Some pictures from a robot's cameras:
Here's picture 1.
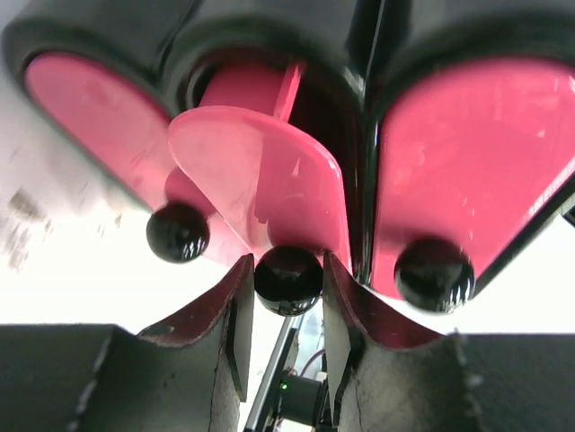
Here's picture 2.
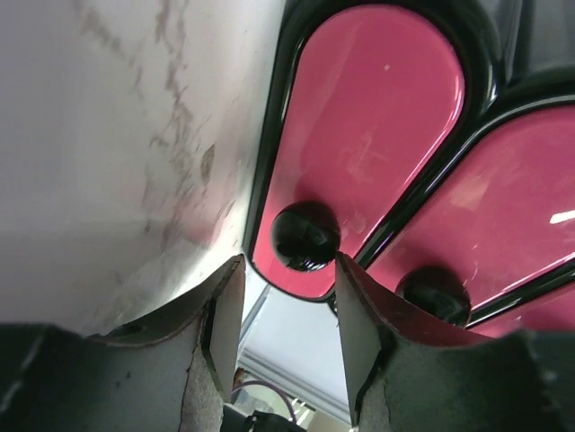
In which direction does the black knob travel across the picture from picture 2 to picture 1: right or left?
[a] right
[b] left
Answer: b
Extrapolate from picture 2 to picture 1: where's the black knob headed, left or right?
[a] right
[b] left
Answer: b
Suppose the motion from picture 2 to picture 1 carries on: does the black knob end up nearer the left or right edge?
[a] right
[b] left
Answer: b
